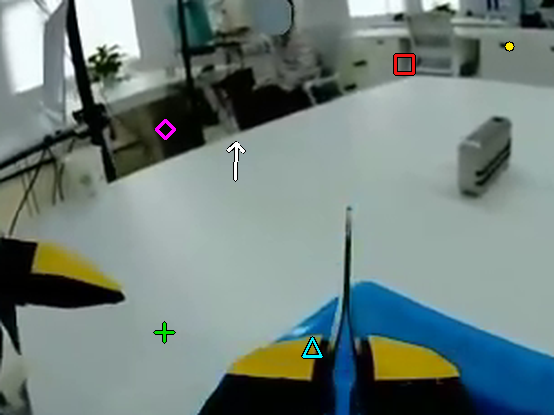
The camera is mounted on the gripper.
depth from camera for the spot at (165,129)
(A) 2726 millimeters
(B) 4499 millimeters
(A) 2726 millimeters

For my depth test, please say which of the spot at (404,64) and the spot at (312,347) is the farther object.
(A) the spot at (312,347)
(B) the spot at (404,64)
(B) the spot at (404,64)

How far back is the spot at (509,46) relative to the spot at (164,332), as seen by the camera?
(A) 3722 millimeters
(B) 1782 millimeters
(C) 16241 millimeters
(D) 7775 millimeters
(B) 1782 millimeters

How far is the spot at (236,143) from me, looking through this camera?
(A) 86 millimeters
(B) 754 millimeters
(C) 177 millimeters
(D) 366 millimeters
(B) 754 millimeters

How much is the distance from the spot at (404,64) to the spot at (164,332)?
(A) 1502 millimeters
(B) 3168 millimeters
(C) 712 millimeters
(B) 3168 millimeters

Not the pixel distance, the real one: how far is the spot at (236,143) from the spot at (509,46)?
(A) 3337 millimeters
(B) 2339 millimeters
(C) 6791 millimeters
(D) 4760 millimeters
(B) 2339 millimeters

